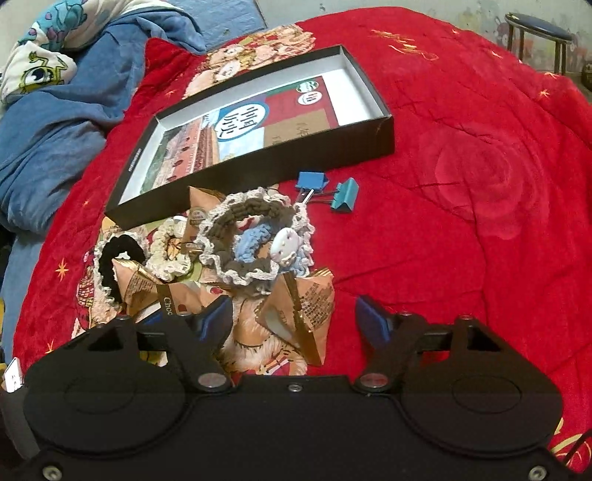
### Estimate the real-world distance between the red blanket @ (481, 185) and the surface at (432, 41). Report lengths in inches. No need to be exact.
About 15 inches.

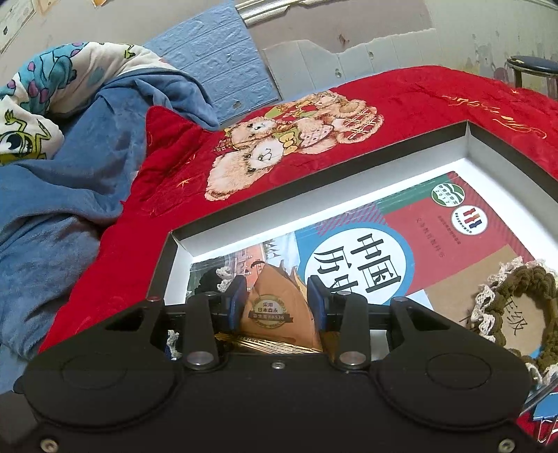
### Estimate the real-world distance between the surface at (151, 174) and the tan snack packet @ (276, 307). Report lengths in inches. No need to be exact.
About 19 inches.

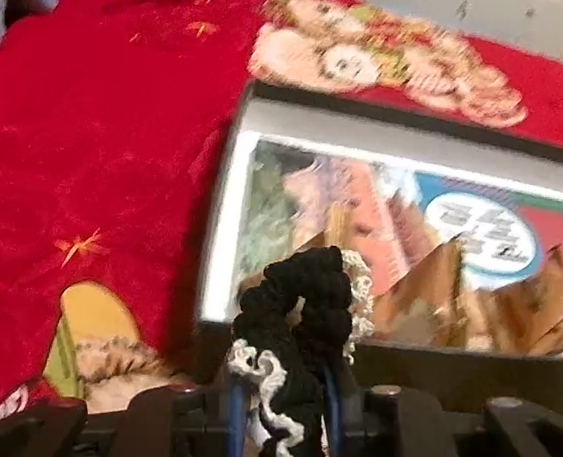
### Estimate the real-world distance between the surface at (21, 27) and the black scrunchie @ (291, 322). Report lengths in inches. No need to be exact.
About 17 inches.

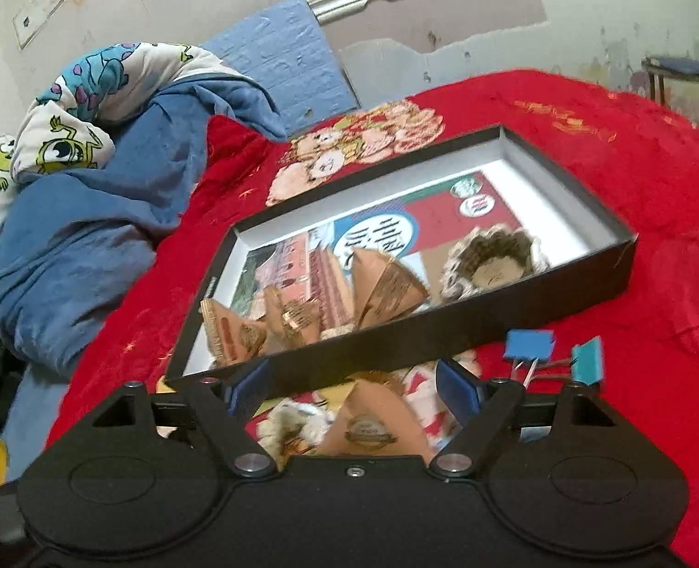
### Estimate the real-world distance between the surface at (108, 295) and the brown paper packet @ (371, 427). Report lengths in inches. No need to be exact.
About 19 inches.

